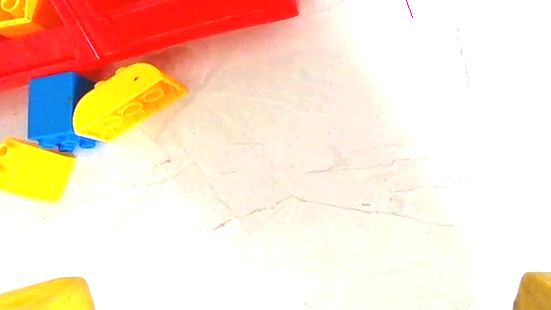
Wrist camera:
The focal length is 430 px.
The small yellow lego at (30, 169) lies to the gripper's left.
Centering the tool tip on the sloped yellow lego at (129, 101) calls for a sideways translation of 0.10 metres to the left.
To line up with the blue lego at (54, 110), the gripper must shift left.
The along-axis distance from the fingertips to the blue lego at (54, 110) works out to 0.17 metres.
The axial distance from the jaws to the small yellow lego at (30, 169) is 0.16 metres.
